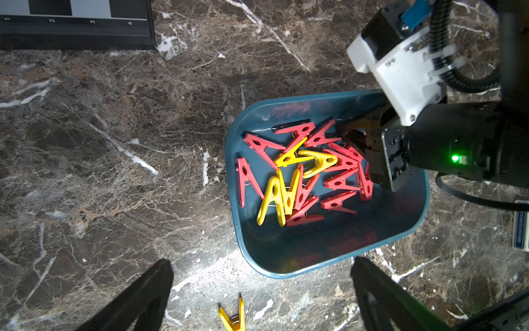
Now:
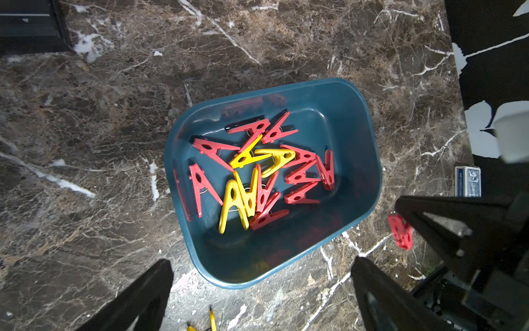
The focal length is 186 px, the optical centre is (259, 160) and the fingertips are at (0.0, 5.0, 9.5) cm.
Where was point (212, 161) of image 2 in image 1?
[258, 157]
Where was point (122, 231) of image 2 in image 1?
[175, 208]
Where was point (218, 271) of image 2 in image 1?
[257, 258]
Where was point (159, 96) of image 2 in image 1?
[218, 94]
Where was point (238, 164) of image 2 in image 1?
[282, 163]
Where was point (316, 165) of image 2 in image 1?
[356, 174]
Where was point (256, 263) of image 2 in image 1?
[288, 260]
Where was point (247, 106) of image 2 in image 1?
[295, 109]
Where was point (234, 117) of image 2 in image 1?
[282, 119]
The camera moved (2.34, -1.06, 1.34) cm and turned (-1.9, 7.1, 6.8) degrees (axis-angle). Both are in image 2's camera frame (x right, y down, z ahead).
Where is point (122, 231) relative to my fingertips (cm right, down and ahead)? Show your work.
Same point in image 1: (175, 208)
Lens distortion: small
With the camera's turn undone = (175, 208) rotated by (1.9, -7.1, -6.8) degrees = (153, 216)
Shift in x = 153 - 122 = 31 px
Pixels from centre = 153 - 259 = -106 px
Depth = (focal length * move right - pixels from centre * move ahead) / shift = (186 * 2.34 - (-106) * 1.34) / 31 = (435.24 - (-142.04)) / 31 = 577.28 / 31 = 18.6 cm
Right of the camera ≈ -13.8 cm
Down from the camera ≈ 6.6 cm
Offset = (right, down, depth) - fingertips = (-13.8, 6.6, 18.6) - (0.0, 5.0, 9.5) = (-13.8, 1.6, 9.1) cm
Would closing now pinch that exact spot? no
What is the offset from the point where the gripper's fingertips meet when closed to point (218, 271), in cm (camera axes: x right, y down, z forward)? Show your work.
Same point in image 1: (257, 258)
Lens distortion: small
With the camera's turn undone = (257, 258) rotated by (1.9, -7.1, -6.8) degrees = (245, 252)
Shift in x = 245 - 218 = 27 px
Pixels from centre = 245 - 259 = -14 px
Depth = (focal length * move right - pixels from centre * move ahead) / shift = (186 * 2.34 - (-14) * 1.34) / 27 = (435.24 - (-18.76)) / 27 = 454 / 27 = 16.8 cm
Right of the camera ≈ -3.7 cm
Down from the camera ≈ 9.4 cm
Offset = (right, down, depth) - fingertips = (-3.7, 9.4, 16.8) - (0.0, 5.0, 9.5) = (-3.7, 4.4, 7.3) cm
Would closing now pinch that exact spot? no
